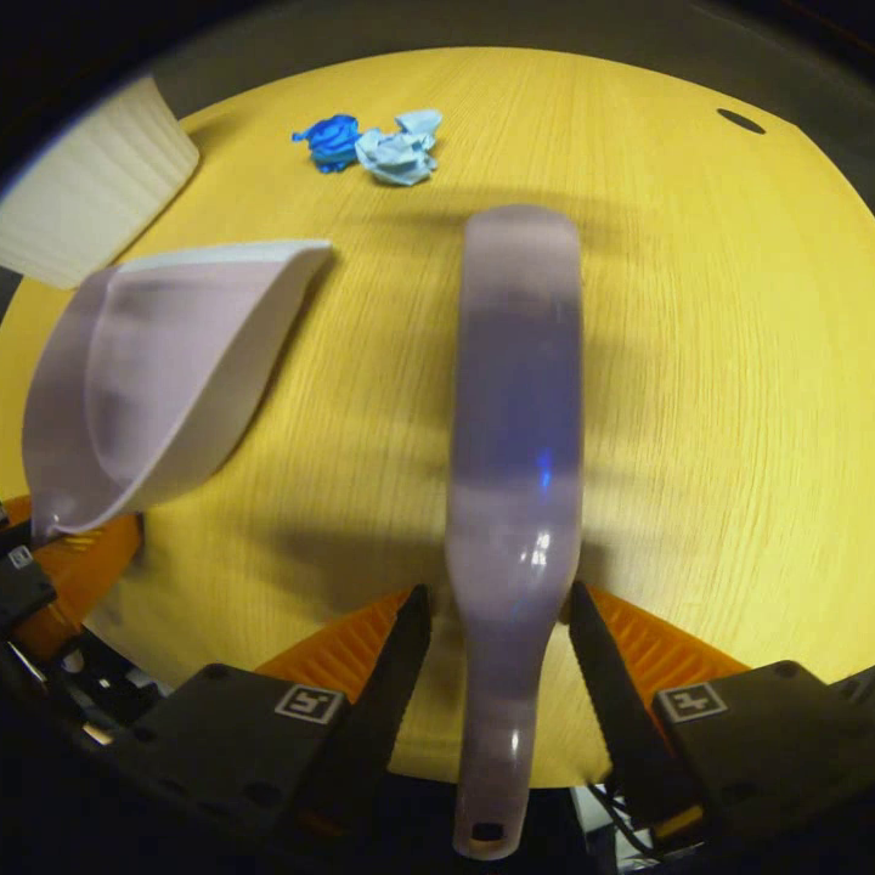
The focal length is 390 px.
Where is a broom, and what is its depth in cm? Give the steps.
Position in the image: (514, 401)
Opposite edges: (447, 529), (579, 537)
Span in the image = sqrt((579 - 447)^2 + (537 - 529)^2) = 132 px
True span: about 3.9 cm
Distance = focal length * true span / span in the image = 390 * 3.9 / 132 = 11.5 cm
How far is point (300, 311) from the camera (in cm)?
15.2
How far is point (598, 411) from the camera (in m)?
0.144
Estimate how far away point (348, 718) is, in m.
0.061
